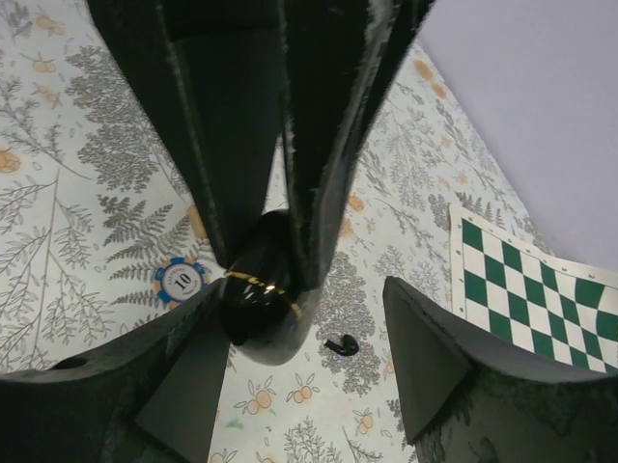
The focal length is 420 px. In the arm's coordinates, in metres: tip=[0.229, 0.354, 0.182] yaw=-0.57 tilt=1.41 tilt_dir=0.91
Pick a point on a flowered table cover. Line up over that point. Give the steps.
Flowered table cover: at (42, 195)
Spot straight below the gripper: (183, 374)
Gap right in the picture ≈ -0.115 m
Gap up in the picture ≈ 0.108 m
Picture right, in the arm's axes = (cos(yaw), sin(yaw)) = (cos(-0.57), sin(-0.57)) = (0.842, -0.540)
Picture up, in the arm's axes = (-sin(yaw), cos(yaw)) = (0.540, 0.842)
Move = gap right * picture right + gap up * picture up = -0.115 * (0.842, -0.540) + 0.108 * (0.540, 0.842) = (-0.039, 0.153) m
New position = tip + move = (0.229, 0.354) + (-0.039, 0.153) = (0.190, 0.507) m
Length of the move = sqrt((-0.039)^2 + 0.153^2) = 0.158 m
Lined up already (within 0.02 m)? 0.158 >= 0.02, so no
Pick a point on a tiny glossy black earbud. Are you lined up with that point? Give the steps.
Tiny glossy black earbud: at (347, 349)
Spot straight below the gripper: (183, 374)
Gap right in the picture ≈ 0.132 m
Gap up in the picture ≈ 0.033 m
Picture right, in the arm's axes = (cos(yaw), sin(yaw)) = (cos(-0.57), sin(-0.57)) = (0.842, -0.540)
Picture up, in the arm's axes = (-sin(yaw), cos(yaw)) = (0.540, 0.842)
Move = gap right * picture right + gap up * picture up = 0.132 * (0.842, -0.540) + 0.033 * (0.540, 0.842) = (0.129, -0.043) m
New position = tip + move = (0.229, 0.354) + (0.129, -0.043) = (0.358, 0.311) m
Length of the move = sqrt(0.129^2 + (-0.043)^2) = 0.136 m
Lined up (within 0.02 m)? 0.136 >= 0.02, so no
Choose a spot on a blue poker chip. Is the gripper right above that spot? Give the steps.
Blue poker chip: at (179, 279)
Spot straight below the gripper: (183, 374)
Gap right in the picture ≈ -0.014 m
Gap up in the picture ≈ 0.066 m
Picture right, in the arm's axes = (cos(yaw), sin(yaw)) = (cos(-0.57), sin(-0.57)) = (0.842, -0.540)
Picture up, in the arm's axes = (-sin(yaw), cos(yaw)) = (0.540, 0.842)
Move = gap right * picture right + gap up * picture up = -0.014 * (0.842, -0.540) + 0.066 * (0.540, 0.842) = (0.024, 0.063) m
New position = tip + move = (0.229, 0.354) + (0.024, 0.063) = (0.253, 0.417) m
Length of the move = sqrt(0.024^2 + 0.063^2) = 0.067 m
Lined up (within 0.02 m)? 0.067 >= 0.02, so no
